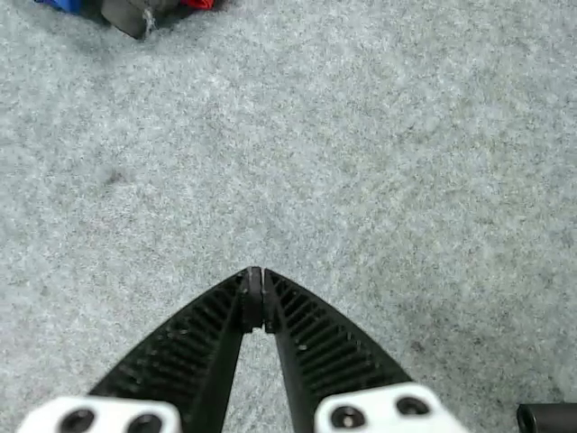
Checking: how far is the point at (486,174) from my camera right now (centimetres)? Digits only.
24.4
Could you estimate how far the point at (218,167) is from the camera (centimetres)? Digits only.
25.5
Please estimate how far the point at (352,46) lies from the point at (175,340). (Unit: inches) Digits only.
9.1
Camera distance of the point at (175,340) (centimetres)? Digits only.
9.7
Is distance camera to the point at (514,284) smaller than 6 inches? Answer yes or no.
no
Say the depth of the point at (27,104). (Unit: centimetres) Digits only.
27.5
